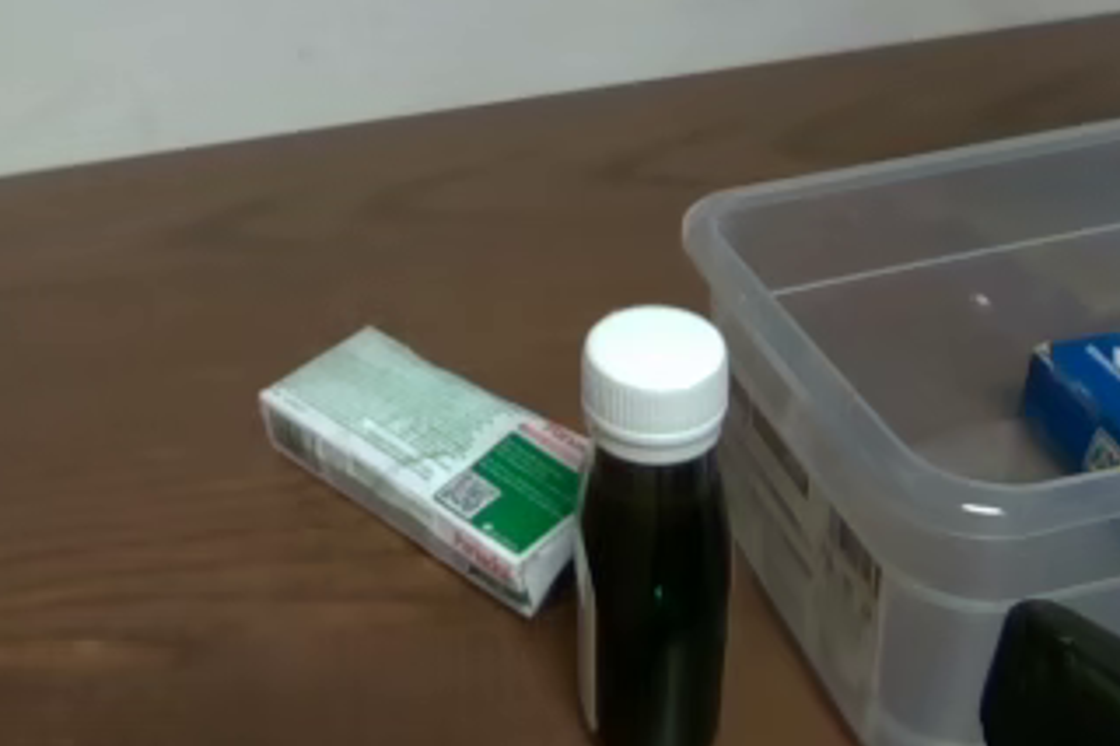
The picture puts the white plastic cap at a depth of 22.9 cm.
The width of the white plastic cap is 2.9 cm.
